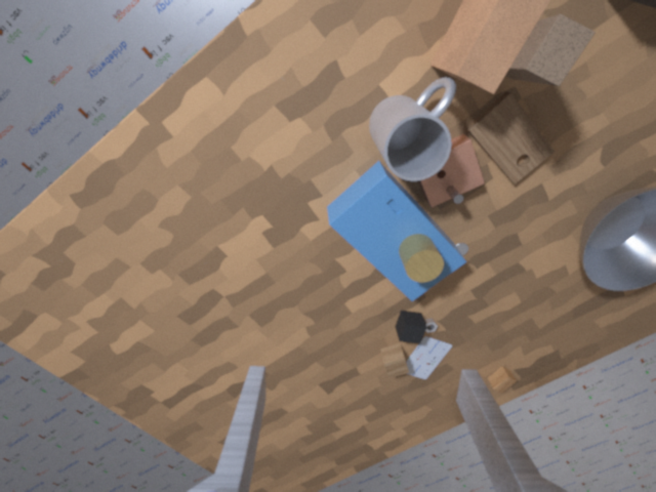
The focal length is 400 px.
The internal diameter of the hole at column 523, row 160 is 0.7 inches.
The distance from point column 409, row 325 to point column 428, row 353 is 4.3 inches.
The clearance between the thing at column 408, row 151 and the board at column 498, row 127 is 2.1 inches.
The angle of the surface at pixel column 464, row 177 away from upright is 90 deg.
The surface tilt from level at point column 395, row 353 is 90 deg.
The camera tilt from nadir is 30 deg.
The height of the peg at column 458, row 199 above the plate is 1.2 inches.
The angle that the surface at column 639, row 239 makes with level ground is 52 deg.
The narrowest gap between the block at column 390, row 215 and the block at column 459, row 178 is 0.4 inches.
